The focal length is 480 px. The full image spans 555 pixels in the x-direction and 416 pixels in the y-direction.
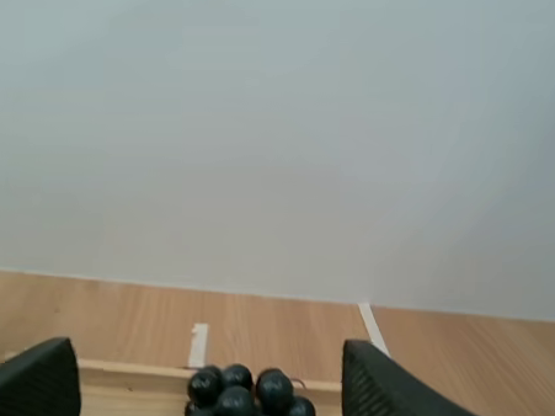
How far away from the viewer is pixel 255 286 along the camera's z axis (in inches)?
19.08

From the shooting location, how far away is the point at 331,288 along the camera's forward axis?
49.1 centimetres

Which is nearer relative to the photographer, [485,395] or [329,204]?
[485,395]

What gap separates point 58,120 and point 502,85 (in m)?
0.388

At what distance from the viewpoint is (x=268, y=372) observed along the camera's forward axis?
0.287m

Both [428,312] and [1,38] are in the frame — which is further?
[428,312]

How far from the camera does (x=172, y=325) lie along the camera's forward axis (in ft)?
1.376

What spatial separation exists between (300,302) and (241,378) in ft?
0.654

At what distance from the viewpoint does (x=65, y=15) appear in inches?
14.94

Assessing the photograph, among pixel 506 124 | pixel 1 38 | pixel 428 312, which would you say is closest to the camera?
pixel 1 38

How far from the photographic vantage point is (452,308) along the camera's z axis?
1.669ft

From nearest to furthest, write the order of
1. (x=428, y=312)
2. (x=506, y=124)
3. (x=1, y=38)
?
1. (x=1, y=38)
2. (x=506, y=124)
3. (x=428, y=312)

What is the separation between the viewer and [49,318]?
15.85 inches

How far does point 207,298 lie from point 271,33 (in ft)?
0.826

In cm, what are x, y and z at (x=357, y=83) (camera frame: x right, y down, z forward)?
(6.8, -10.7, 41.6)

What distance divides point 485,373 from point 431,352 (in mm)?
48

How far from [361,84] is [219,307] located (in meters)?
0.243

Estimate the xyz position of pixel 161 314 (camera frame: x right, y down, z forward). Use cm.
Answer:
(-10.7, 9.8, 43.3)

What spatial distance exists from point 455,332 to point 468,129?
198mm

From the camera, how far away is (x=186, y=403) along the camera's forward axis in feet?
1.056

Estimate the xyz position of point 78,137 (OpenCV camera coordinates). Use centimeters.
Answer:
(-17.6, -6.2, 41.7)

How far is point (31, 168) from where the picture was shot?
0.425 metres
